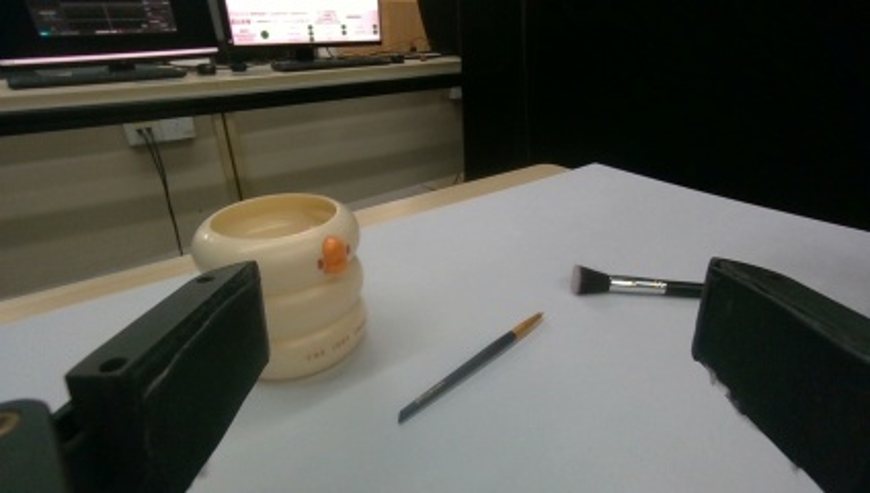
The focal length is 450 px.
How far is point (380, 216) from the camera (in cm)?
59.9
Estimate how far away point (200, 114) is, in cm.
100.1
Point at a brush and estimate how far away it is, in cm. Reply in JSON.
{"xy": [589, 282], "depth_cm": 37.6}
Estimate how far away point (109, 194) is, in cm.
125.0
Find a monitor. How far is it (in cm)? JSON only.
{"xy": [273, 29], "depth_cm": 163.8}
